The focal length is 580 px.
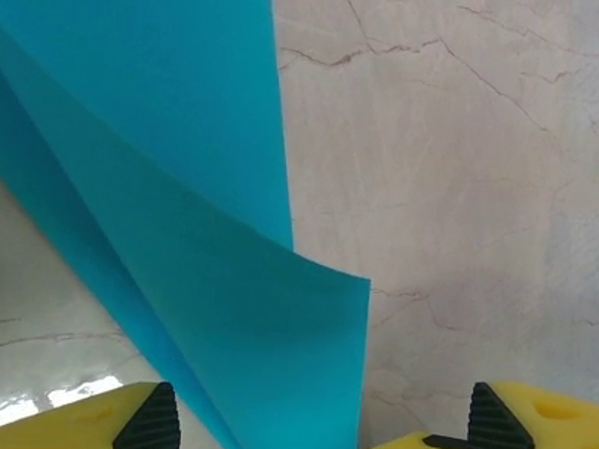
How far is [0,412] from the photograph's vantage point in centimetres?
11.0

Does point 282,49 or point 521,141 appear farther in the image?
point 521,141

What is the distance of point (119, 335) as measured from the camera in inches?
4.89

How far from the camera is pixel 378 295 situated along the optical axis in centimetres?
18.4

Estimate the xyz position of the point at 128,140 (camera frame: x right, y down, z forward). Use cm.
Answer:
(-3.4, -1.7, 11.5)

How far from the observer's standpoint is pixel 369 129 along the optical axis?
168mm

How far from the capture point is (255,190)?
5.52 inches

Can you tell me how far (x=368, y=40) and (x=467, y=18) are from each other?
0.053m

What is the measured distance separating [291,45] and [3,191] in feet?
0.244

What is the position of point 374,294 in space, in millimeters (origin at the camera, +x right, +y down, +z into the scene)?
(23, 21, 182)

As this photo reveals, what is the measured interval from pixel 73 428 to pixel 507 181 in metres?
0.197

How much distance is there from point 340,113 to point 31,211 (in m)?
0.084

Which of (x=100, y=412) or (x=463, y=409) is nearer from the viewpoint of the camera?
(x=100, y=412)

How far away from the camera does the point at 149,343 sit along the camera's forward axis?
12.7cm

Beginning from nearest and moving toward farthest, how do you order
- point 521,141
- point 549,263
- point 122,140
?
point 122,140
point 521,141
point 549,263

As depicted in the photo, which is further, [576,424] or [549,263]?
[549,263]

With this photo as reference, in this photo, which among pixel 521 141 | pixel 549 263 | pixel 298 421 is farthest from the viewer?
pixel 549 263

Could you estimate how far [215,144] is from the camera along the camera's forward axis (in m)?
0.129

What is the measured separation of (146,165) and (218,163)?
0.019 m

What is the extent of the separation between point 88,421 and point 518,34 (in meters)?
0.206

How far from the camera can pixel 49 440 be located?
0.238 ft

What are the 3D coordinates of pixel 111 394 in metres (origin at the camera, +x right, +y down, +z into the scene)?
(-0.027, 0.024, 0.085)

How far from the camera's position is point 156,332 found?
0.420ft
